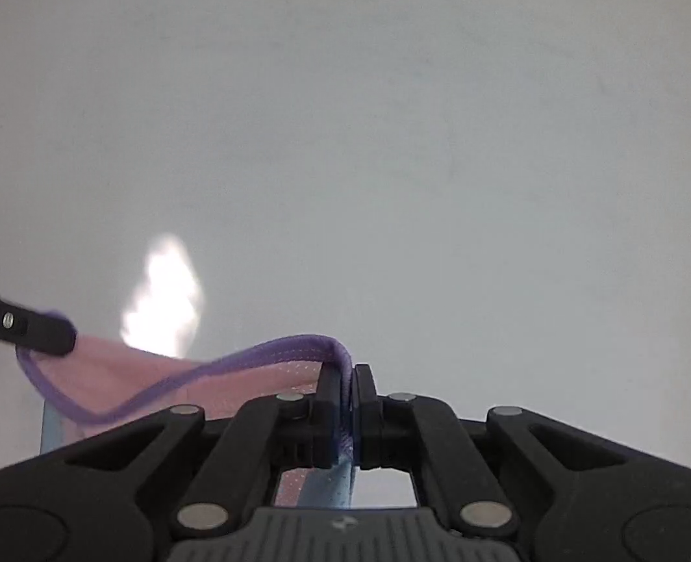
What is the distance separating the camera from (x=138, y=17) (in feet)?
3.001

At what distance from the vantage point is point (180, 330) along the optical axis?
2.361ft

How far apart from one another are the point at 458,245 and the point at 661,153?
443mm

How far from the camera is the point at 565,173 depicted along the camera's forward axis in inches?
28.96

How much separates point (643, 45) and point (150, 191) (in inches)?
40.86

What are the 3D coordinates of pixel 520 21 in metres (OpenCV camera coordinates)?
(0.358, -0.526, 0.838)

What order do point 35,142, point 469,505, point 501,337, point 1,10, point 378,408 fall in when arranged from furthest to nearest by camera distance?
point 1,10
point 35,142
point 501,337
point 378,408
point 469,505

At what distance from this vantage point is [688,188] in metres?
0.704

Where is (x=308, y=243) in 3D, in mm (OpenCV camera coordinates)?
(-57, -57, 742)

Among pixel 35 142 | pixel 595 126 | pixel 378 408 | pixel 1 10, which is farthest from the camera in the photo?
pixel 1 10

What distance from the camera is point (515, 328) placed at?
677 mm

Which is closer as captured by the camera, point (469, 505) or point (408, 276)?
point (469, 505)

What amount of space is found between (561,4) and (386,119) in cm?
50.8

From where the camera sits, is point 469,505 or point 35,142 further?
point 35,142

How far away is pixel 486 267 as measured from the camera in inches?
27.80

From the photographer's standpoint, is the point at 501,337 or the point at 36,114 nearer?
the point at 501,337

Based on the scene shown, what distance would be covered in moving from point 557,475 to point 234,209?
29.54 inches

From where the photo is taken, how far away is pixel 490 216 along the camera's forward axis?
728 millimetres

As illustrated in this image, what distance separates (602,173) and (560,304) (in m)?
0.252

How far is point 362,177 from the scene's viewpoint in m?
0.767

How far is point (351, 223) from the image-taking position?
0.745 metres

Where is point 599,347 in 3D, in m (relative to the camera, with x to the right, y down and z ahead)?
(0.381, 0.103, 0.655)

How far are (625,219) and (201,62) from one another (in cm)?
84.1
